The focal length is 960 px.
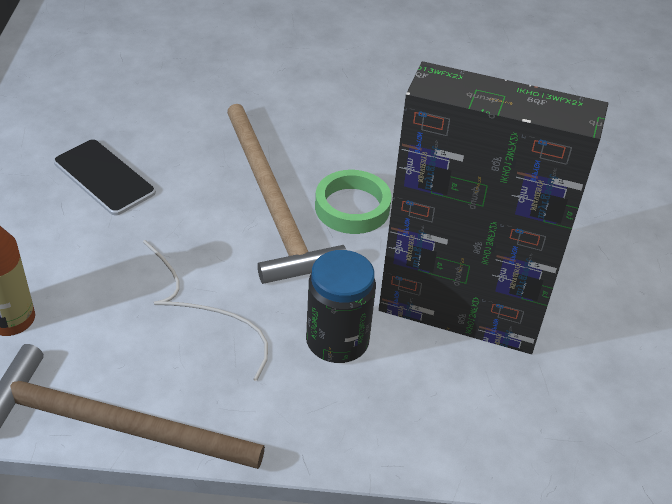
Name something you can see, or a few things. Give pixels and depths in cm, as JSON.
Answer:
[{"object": "hammer", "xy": [276, 208], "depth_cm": 123.8}, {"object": "box", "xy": [485, 202], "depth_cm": 98.8}]

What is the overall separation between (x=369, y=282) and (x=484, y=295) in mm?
142

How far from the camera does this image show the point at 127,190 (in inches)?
50.02

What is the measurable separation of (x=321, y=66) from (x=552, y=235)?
2.078 ft

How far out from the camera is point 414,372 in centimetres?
109.4

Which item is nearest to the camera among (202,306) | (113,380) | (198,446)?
(198,446)

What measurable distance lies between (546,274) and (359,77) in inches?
22.77

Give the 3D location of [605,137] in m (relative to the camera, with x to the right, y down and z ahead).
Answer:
(0.391, -0.166, 1.414)

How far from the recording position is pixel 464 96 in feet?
3.048

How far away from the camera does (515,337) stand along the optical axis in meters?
1.109

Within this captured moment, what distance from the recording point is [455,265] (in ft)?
3.485

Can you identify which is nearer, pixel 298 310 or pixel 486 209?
pixel 486 209

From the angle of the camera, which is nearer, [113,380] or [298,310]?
[113,380]

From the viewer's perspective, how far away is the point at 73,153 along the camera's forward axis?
1.318m

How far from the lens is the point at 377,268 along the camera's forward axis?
1205mm

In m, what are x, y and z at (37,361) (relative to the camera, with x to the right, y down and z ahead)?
(-0.332, 0.122, 1.055)

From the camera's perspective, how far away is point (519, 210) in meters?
0.981

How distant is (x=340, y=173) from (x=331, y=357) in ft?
1.006
